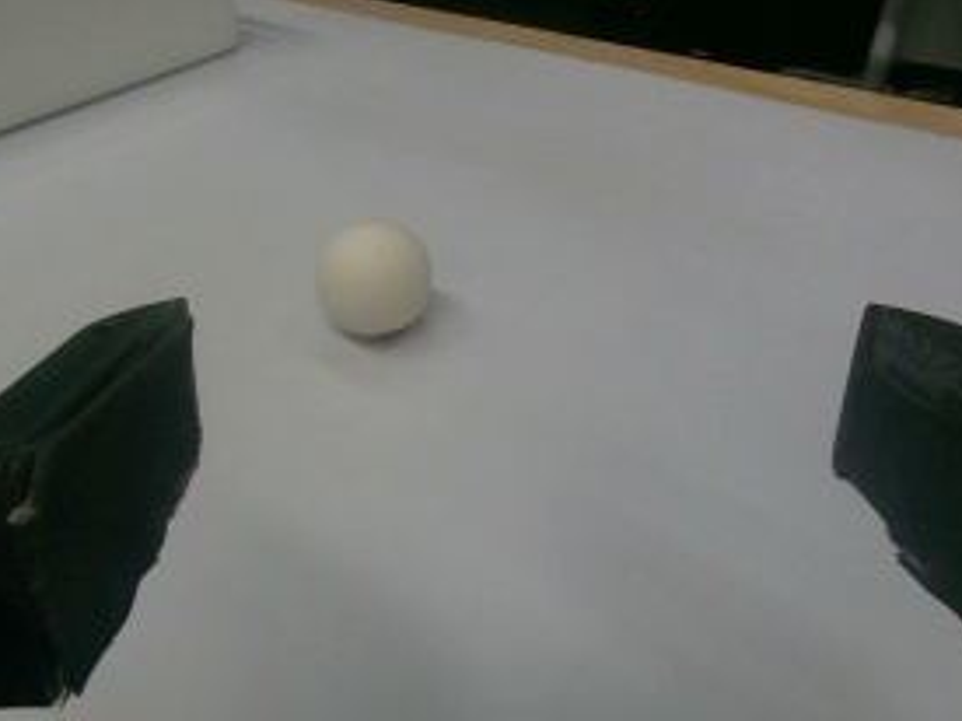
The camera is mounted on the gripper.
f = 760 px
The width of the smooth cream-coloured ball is 4 centimeters.
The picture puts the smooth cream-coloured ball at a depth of 25 centimeters.
